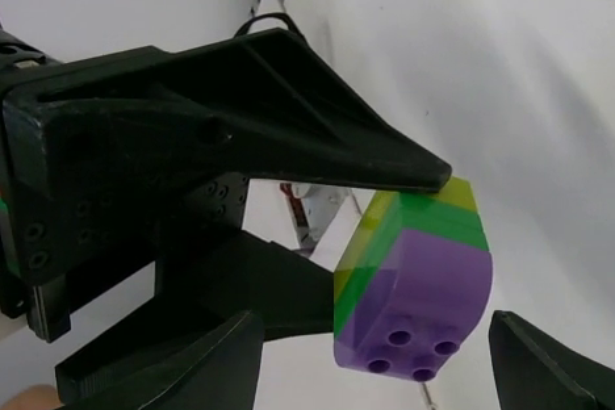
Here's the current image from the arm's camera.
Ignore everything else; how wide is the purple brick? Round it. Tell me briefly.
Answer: 4 centimeters
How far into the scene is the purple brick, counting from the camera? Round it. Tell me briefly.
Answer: Estimated at 16 centimeters.
